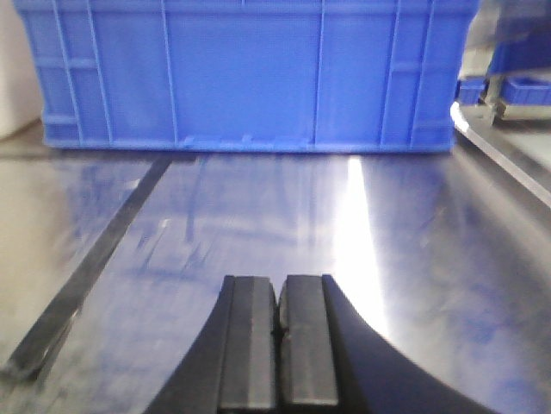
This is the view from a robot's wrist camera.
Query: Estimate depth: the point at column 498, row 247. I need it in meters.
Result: Maybe 0.300 m.
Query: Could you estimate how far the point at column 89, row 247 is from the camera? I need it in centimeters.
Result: It's roughly 29.2 cm from the lens.
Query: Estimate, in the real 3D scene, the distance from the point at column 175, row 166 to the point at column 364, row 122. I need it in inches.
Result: Somewhere around 7.7 in.
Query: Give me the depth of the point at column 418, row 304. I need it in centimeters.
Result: I'd estimate 24.5 cm.
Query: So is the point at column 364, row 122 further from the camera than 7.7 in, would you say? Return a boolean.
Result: True
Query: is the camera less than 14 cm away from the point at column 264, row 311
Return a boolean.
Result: True
